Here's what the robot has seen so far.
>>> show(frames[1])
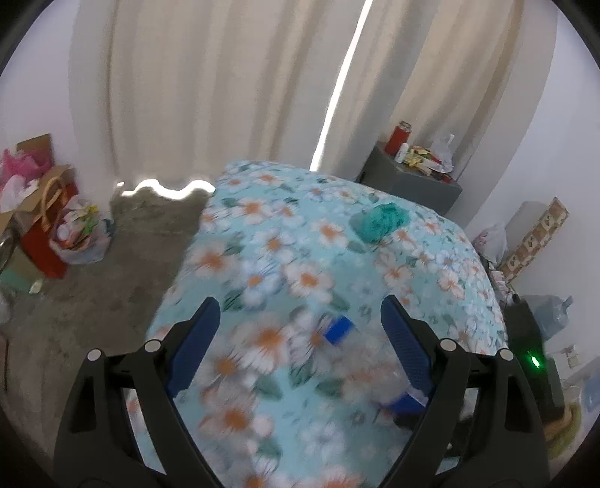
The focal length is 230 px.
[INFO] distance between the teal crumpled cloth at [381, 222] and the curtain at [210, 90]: 99.1 cm
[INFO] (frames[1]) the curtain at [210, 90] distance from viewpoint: 85.0 cm
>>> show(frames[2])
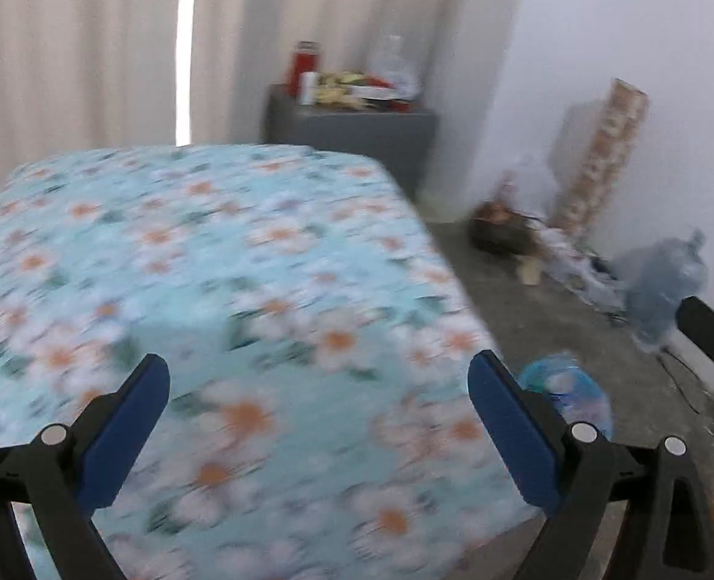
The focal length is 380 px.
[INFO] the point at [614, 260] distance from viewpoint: 140.2 cm
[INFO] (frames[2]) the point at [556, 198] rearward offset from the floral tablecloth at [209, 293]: 112.6 cm
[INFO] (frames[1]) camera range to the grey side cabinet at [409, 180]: 98.1 cm
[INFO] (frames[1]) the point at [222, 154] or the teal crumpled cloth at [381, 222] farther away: The point at [222, 154]
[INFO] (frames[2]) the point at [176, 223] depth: 39.2 cm
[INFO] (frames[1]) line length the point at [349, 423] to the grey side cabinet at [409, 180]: 103.7 cm
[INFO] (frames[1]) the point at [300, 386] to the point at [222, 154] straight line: 114.3 cm
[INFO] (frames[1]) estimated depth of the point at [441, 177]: 108.1 cm
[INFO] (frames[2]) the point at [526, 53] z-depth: 106.9 cm
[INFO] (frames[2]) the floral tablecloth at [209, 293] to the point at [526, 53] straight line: 136.6 cm
